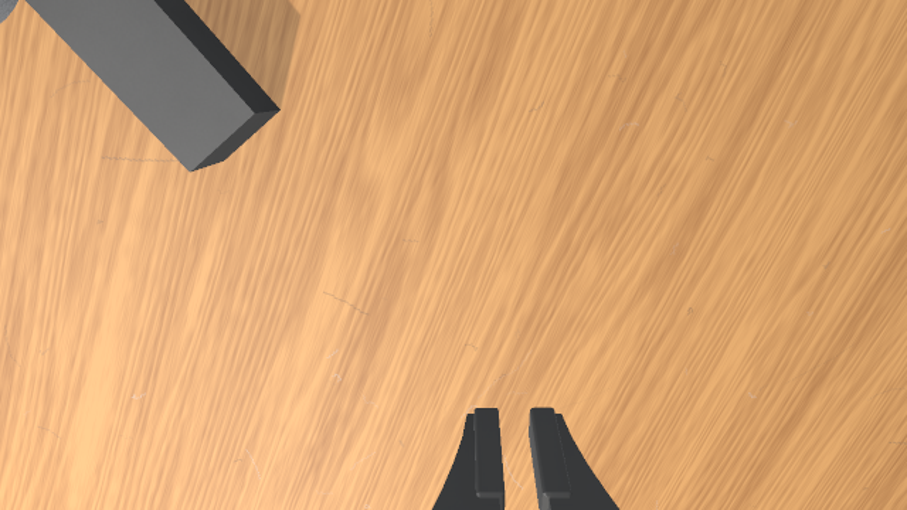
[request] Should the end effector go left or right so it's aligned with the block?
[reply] Left.
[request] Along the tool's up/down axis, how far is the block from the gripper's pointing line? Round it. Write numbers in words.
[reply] Six centimetres up.
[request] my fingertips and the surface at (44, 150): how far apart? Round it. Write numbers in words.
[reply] Nineteen centimetres.
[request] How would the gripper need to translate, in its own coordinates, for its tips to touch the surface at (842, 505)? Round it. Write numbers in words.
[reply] Sixteen centimetres right, thirteen centimetres down, eight centimetres forward.
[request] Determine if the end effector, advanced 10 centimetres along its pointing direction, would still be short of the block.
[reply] No.
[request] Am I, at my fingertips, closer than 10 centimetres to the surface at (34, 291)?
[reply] No.
